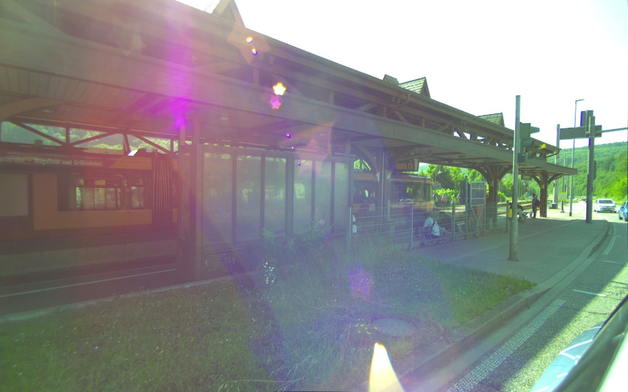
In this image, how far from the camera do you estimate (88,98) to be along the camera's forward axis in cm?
506

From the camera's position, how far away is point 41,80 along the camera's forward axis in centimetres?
428

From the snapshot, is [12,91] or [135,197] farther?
[135,197]

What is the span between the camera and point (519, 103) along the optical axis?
7.64 metres

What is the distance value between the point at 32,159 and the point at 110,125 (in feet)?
20.8

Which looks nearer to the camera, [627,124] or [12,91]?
[12,91]

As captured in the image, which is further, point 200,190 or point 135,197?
point 135,197

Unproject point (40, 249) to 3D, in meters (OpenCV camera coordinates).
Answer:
(-7.48, 1.53, 9.01)

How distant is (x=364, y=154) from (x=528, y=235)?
742 cm

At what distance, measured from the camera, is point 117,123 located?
271 inches

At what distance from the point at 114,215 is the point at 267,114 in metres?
9.66

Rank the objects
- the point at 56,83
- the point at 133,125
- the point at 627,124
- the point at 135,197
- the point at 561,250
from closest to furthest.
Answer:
the point at 56,83 < the point at 133,125 < the point at 561,250 < the point at 135,197 < the point at 627,124

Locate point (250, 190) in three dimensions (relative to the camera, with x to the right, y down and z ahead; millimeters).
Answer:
(-1068, -34, 5854)

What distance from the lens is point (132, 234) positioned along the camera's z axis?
11862 millimetres

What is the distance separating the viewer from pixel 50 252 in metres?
9.05

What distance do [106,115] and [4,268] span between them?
5.47 meters

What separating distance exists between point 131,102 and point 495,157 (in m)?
13.5

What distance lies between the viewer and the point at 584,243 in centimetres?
989

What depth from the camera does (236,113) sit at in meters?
5.88

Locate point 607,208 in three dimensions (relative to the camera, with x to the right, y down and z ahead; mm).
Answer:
(32309, 1661, 35220)

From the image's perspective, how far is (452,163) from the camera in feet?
55.3

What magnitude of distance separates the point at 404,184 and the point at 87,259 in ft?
70.3

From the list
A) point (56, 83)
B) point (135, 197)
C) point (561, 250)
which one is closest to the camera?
point (56, 83)
